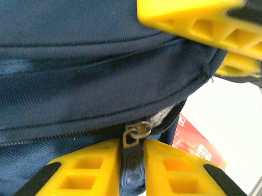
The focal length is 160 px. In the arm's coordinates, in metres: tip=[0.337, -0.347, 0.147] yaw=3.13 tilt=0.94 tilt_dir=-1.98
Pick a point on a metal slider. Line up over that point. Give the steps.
Metal slider: pixel (137, 131)
Where the gripper would land: (132, 147)
Gap right in the image ≈ -0.006 m (measured parallel to the ground, though from here the point appears right of the landing spot)
Gap up in the image ≈ 0.008 m
Image right, in the arm's axes = (cos(yaw), sin(yaw)) = (cos(3.13), sin(3.13)) = (-1.000, 0.012)
Image up, in the arm's axes = (-sin(yaw), cos(yaw)) = (-0.012, -1.000)
Move = gap right · image right + gap up · image up = -0.006 · (-1.000, 0.012) + 0.008 · (-0.012, -1.000) = (0.006, -0.008) m
New position = tip + move = (0.337, -0.347) + (0.006, -0.008) = (0.343, -0.355) m
Length of the move = √(0.006² + (-0.008)²) = 0.010 m
Lined up before the move (within 0.02 m)? 0.010 < 0.02, so yes
